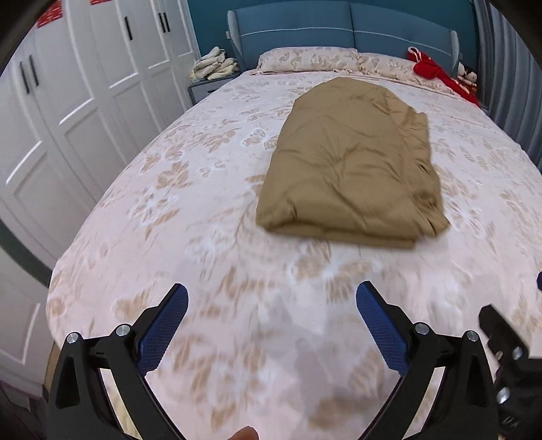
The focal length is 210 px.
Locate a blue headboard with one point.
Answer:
[342,30]

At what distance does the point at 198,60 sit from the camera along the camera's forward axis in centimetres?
125.4

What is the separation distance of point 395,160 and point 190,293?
0.308 m

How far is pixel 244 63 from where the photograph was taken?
130.1cm

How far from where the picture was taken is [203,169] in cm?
42.3

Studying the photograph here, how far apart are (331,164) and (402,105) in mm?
205

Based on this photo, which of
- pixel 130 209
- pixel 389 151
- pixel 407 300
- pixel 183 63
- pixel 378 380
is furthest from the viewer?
pixel 183 63

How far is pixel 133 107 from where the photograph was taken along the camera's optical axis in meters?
0.964

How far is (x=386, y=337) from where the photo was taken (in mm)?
70

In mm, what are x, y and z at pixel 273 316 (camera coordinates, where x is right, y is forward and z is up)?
(2, 218, -98)

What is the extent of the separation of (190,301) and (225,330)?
0.061m

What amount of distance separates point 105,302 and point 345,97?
0.502 metres

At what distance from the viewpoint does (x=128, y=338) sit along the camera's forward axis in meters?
0.059

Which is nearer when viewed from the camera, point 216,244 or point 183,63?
point 216,244

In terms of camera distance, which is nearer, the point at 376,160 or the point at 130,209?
the point at 376,160

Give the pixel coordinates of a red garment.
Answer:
(438, 73)

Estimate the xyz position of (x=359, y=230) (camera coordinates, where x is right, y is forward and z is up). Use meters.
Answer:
(0.100, 0.225, -0.003)

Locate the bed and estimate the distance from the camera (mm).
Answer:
(203, 210), 341 mm

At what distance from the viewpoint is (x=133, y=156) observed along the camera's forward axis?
3.533 ft

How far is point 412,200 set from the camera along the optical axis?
0.199 metres
